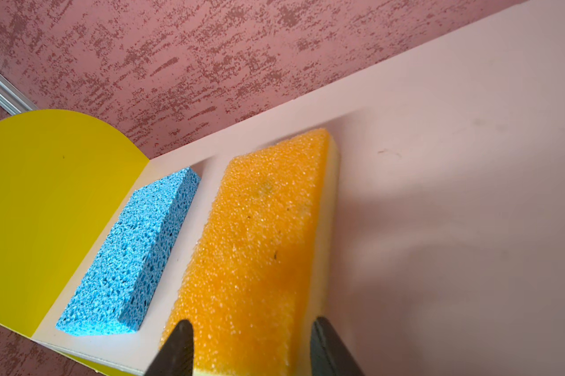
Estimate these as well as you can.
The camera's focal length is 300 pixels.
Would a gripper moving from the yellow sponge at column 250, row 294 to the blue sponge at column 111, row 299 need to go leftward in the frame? yes
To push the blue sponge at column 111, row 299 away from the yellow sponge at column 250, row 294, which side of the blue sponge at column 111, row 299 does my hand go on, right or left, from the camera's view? right
